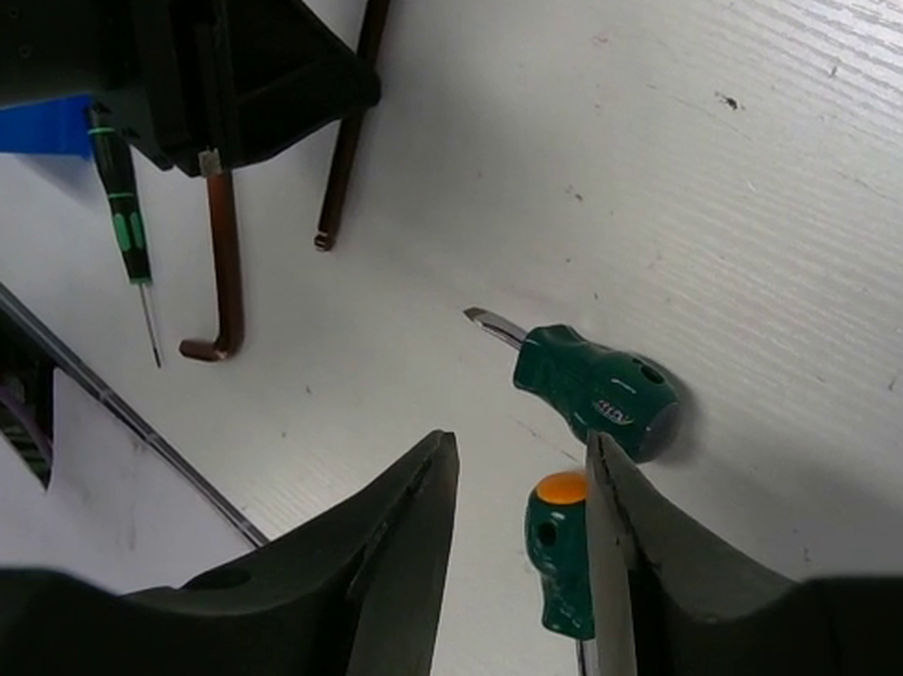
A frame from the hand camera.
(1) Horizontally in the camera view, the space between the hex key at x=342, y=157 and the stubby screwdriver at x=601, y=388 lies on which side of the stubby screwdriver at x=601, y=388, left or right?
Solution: left
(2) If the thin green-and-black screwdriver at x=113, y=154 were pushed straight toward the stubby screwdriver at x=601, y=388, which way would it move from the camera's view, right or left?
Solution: right
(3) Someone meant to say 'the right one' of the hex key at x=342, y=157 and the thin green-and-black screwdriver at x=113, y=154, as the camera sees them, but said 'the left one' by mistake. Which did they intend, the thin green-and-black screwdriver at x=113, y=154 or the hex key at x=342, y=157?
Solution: the hex key
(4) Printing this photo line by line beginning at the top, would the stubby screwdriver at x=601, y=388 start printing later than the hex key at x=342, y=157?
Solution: yes
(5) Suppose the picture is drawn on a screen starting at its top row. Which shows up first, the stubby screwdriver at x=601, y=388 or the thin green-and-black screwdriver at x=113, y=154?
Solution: the thin green-and-black screwdriver
